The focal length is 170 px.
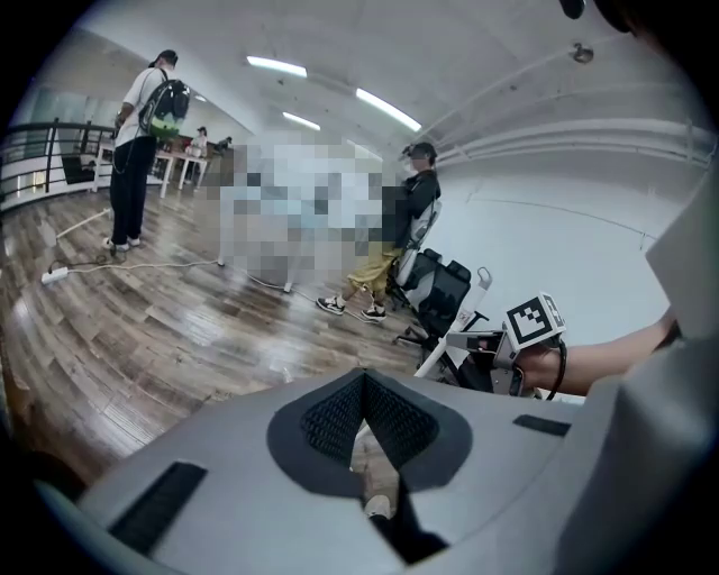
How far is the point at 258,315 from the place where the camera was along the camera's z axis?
1.14m

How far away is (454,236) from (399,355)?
2.17 m

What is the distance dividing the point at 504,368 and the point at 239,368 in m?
1.07

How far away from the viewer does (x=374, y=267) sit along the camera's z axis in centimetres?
148.5

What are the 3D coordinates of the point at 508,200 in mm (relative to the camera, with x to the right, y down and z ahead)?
(1983, -1164, 1749)

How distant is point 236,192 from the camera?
112.9 cm

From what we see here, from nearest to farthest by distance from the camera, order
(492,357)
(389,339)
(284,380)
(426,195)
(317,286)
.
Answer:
(492,357), (284,380), (426,195), (389,339), (317,286)

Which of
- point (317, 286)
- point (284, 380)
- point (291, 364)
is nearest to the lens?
point (284, 380)

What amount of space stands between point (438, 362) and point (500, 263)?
1.38 m

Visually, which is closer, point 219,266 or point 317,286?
point 219,266

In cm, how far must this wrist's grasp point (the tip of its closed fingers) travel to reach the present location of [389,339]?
173.7

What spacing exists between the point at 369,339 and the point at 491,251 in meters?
1.89

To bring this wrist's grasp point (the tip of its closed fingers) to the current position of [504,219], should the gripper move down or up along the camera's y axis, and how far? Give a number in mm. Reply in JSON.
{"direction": "up", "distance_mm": 920}

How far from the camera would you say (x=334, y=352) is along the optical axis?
1.22 m

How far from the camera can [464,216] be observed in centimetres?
249.5

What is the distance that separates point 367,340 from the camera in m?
1.55

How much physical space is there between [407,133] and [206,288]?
4893 mm

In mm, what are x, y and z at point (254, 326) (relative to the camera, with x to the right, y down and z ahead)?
(-737, 277, 1032)

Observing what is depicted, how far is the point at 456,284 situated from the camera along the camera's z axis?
1.88 metres

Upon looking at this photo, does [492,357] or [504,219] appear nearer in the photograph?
[492,357]

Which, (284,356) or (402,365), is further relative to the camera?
(402,365)

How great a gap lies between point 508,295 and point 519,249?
1.827ft

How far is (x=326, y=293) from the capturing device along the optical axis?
195.3cm

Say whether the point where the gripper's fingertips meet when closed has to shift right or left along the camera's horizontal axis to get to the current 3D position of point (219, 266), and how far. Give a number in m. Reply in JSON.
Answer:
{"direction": "left", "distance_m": 1.350}

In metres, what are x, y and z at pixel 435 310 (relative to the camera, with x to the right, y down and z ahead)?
(0.878, 0.301, 1.952)

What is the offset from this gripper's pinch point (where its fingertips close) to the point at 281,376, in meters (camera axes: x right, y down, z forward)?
(-0.463, 0.459, 0.726)

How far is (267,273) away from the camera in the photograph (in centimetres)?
161.5
